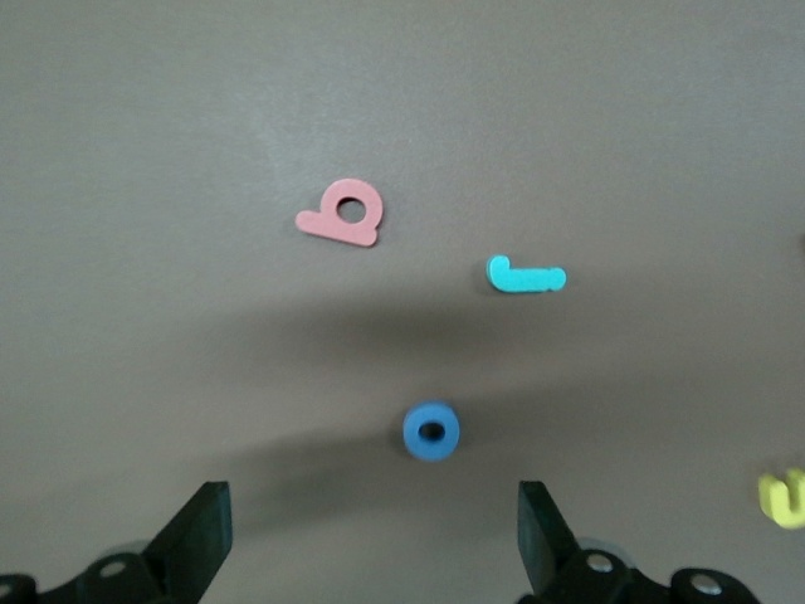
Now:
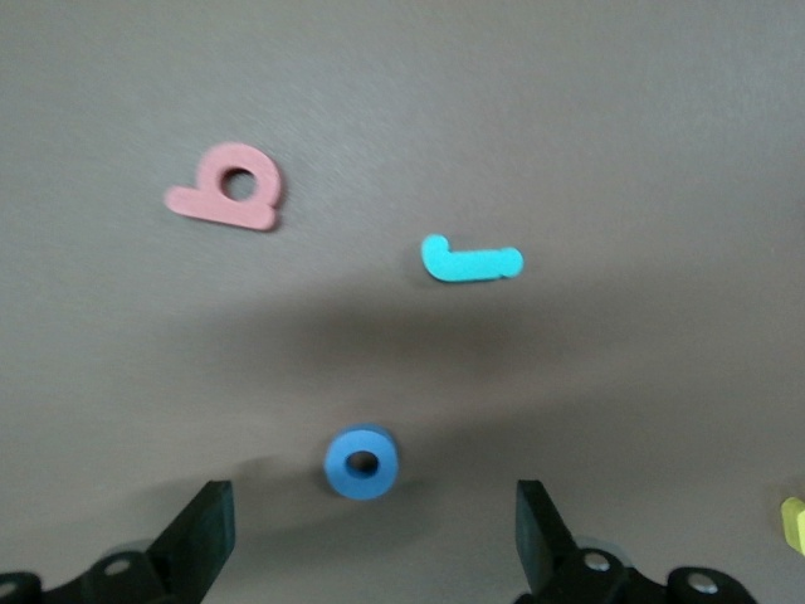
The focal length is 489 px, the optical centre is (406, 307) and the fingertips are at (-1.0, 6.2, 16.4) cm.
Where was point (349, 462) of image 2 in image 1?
[421, 430]
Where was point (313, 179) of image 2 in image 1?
[406, 207]
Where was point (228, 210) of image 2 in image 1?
[340, 230]
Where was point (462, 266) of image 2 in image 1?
[518, 280]
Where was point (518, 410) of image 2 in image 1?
[554, 394]
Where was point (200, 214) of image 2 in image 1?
[319, 232]
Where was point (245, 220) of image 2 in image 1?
[353, 238]
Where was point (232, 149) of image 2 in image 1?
[348, 182]
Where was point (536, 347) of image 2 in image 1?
[571, 345]
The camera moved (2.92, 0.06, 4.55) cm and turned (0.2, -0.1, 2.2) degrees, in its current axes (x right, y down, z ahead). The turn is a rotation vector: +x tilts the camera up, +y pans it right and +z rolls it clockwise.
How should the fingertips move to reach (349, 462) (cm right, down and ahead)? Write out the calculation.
Same point in image 1: (421, 430)
Lens distortion: small
Corrected for the turn = (421, 430) rotated by (-0.2, 0.1, -2.2) degrees = (427, 431)
Parallax in x = 427 - 349 = 78 px
Pixels from centre = 427 - 406 = 21 px
Depth = (focal length · move right - pixels from centre · move ahead) / parallax = (489 · 2.92 - 21 · 4.55) / 78 = (1427.88 - 95.55) / 78 = 1332.33 / 78 = 17.1 cm
Right of the camera = (x - centre x) · depth / focal length = (349 - 406) · 17.1 / 489 = -2.0 cm
Down from the camera = (y - centre y) · depth / focal length = (462 - 307) · 17.1 / 489 = 5.4 cm
Offset = (right, down, depth) - fingertips = (-2.0, 5.4, 17.1) - (-1.0, 6.2, 16.4) = (-1.0, -0.8, 0.7) cm
If I closed now, would that point be between the fingertips? maybe
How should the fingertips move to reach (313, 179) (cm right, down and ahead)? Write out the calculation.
Same point in image 1: (406, 207)
Lens distortion: small
Corrected for the turn = (406, 207) rotated by (-0.2, 0.1, -2.2) degrees = (403, 209)
Parallax in x = 403 - 313 = 90 px
Pixels from centre = 403 - 406 = -3 px
Depth = (focal length · move right - pixels from centre · move ahead) / parallax = (489 · 2.92 - (-3) · 4.55) / 90 = (1427.88 - (-13.65)) / 90 = 1441.53 / 90 = 16.0 cm
Right of the camera = (x - centre x) · depth / focal length = (313 - 406) · 16.0 / 489 = -3.0 cm
Down from the camera = (y - centre y) · depth / focal length = (179 - 307) · 16.0 / 489 = -4.2 cm
Offset = (right, down, depth) - fingertips = (-3.0, -4.2, 16.0) - (-1.0, 6.2, 16.4) = (-2.0, -10.4, -0.4) cm
If I closed now, would that point be between the fingertips? no
